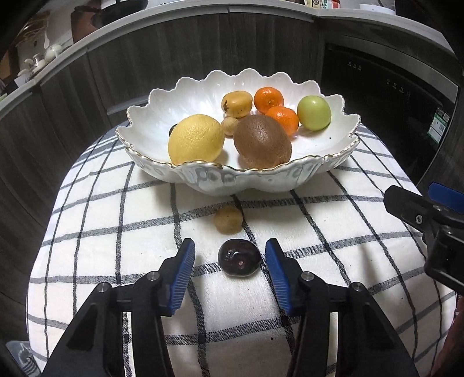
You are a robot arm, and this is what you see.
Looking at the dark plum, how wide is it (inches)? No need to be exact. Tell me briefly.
1 inch wide.

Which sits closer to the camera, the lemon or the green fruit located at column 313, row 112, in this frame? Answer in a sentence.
The lemon is closer to the camera.

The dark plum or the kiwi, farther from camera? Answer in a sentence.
I think the kiwi.

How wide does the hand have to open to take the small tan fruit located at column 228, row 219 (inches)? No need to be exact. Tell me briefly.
About 1 inch.

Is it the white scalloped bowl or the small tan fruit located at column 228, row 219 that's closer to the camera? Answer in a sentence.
The white scalloped bowl is the nearer one.

